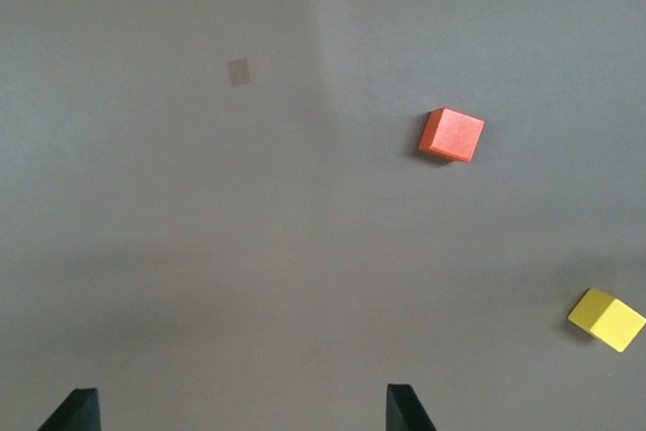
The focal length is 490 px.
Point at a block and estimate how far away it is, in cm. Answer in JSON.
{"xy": [600, 313], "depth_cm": 56.5}
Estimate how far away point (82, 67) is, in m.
0.575
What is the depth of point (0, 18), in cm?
56.8
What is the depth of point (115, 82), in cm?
57.7
